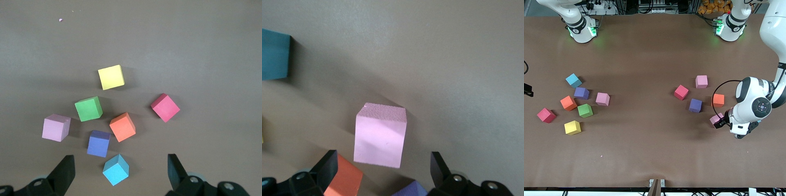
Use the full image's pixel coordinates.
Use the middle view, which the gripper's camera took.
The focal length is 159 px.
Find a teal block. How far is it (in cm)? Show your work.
Location: (275, 52)
Edges: (277, 32), (277, 78)
Span in pixels = 78 - 32 = 46 px
Physical span ≈ 6.0 cm
Depth = focal length * physical span / span in pixels = 159 * 6.0 / 46 = 20.7 cm
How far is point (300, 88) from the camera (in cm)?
23.6
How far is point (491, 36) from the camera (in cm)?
21.3
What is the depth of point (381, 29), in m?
0.213
